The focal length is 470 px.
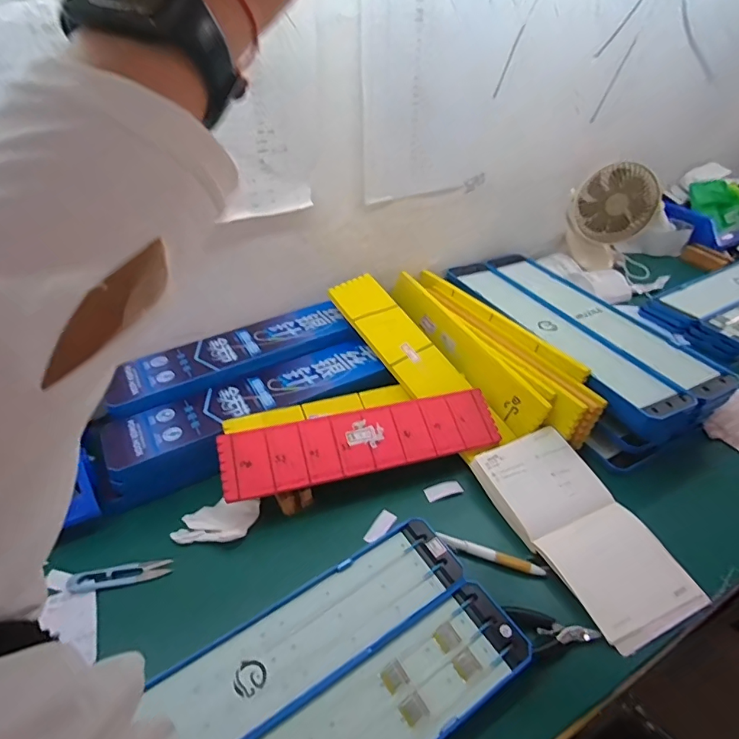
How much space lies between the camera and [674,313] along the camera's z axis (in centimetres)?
83.5

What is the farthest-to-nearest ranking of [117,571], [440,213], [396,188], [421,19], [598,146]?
[598,146] → [440,213] → [396,188] → [421,19] → [117,571]

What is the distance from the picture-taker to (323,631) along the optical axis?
456mm

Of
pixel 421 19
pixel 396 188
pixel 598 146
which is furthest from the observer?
pixel 598 146

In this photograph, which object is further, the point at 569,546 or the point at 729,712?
the point at 729,712

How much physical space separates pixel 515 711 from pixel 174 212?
481 millimetres

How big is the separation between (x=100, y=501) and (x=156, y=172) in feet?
1.696

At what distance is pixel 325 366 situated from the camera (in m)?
0.689

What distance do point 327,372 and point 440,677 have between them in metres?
0.392

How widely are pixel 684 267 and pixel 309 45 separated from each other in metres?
0.950

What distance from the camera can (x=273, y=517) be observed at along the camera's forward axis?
0.563m

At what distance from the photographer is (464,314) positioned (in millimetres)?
758

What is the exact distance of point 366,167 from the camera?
70.6 cm

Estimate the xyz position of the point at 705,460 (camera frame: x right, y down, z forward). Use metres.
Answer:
(0.474, 0.128, 0.670)

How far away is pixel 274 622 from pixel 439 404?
1.065ft

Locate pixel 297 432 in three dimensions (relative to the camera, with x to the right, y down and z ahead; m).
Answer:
(-0.088, 0.077, 0.581)

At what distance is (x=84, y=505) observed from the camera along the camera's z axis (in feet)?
1.730

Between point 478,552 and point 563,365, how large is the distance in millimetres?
290

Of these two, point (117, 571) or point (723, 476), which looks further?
point (723, 476)

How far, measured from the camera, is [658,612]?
474mm

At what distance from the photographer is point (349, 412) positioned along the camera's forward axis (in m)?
0.610

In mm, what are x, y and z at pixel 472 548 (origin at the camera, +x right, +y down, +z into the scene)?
(114, 198, 524)

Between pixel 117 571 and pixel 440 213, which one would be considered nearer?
pixel 117 571
